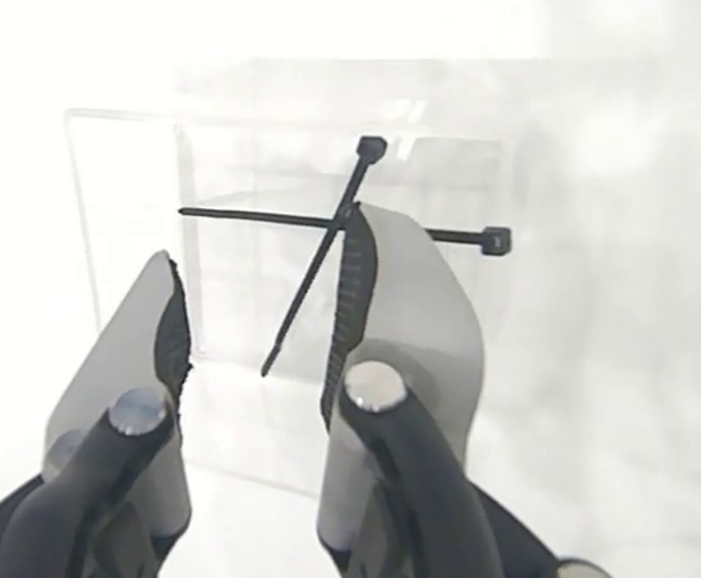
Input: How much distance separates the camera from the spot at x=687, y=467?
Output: About 0.17 meters
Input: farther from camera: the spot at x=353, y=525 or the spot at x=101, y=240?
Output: The spot at x=101, y=240
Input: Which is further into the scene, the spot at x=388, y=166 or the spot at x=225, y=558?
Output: The spot at x=225, y=558
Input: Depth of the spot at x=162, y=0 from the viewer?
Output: About 0.15 meters
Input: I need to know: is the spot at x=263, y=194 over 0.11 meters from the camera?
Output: Yes
